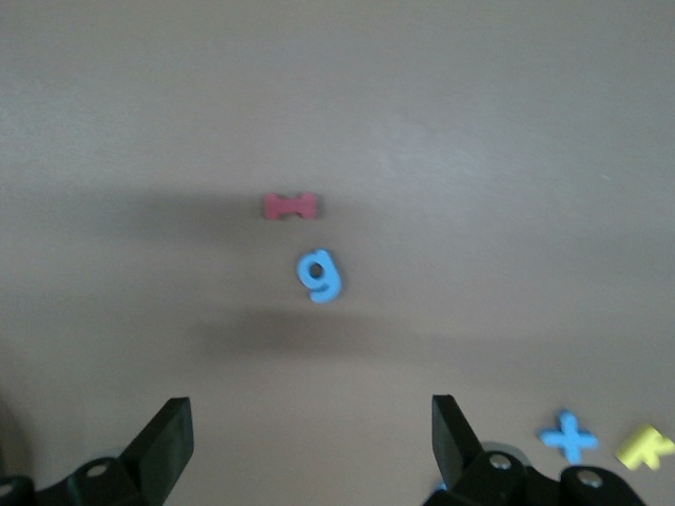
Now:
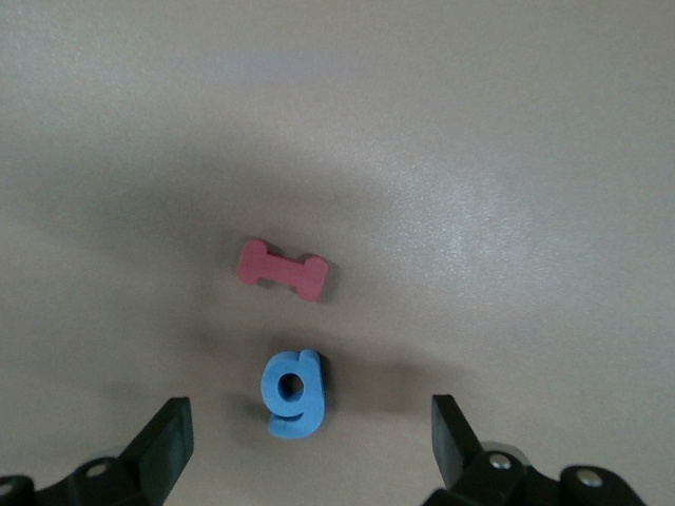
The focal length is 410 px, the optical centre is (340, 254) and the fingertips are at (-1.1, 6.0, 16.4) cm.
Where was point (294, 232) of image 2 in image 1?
[289, 182]
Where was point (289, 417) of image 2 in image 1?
[319, 289]
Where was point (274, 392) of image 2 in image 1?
[307, 276]
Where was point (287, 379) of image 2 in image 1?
[313, 267]
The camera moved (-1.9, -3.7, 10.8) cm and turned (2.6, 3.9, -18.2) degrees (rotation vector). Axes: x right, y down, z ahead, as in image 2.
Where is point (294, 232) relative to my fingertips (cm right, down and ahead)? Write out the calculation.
In image 1: (289, 182)
Lens distortion: small
Corrected for the turn = (289, 182) rotated by (-2.6, -3.9, 18.2) degrees = (284, 183)
Shift in y = 183 - 232 = -49 px
Pixels from centre = 183 - 254 = -71 px
Depth = (focal length · move down - pixels from centre · move ahead) / shift = (410 · (-3.7) - (-71) · 10.8) / (-49) = (-1517 - (-766.8)) / (-49) = -750.2 / (-49) = 15.3 cm
Right of the camera = (x - centre x) · depth / focal length = (294 - 340) · 15.3 / 410 = -1.7 cm
Down from the camera = (y - centre y) · depth / focal length = (232 - 254) · 15.3 / 410 = -0.8 cm
Offset = (right, down, depth) - fingertips = (-1.7, -0.8, 15.3) - (-1.1, 6.0, 16.4) = (-0.6, -6.8, -1.1) cm
Between the fingers? no
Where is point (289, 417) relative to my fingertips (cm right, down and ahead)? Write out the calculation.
In image 1: (319, 289)
Lens distortion: small
Corrected for the turn = (319, 289) rotated by (-2.6, -3.9, 18.2) degrees = (278, 295)
Shift in y = 295 - 417 = -122 px
Pixels from centre = 295 - 254 = 41 px
Depth = (focal length · move down - pixels from centre · move ahead) / shift = (410 · (-3.7) - 41 · 10.8) / (-122) = (-1517 - 442.8) / (-122) = -1959.8 / (-122) = 16.1 cm
Right of the camera = (x - centre x) · depth / focal length = (289 - 340) · 16.1 / 410 = -2.0 cm
Down from the camera = (y - centre y) · depth / focal length = (417 - 254) · 16.1 / 410 = 6.4 cm
Offset = (right, down, depth) - fingertips = (-2.0, 6.4, 16.1) - (-1.1, 6.0, 16.4) = (-0.9, 0.4, -0.3) cm
Between the fingers? yes
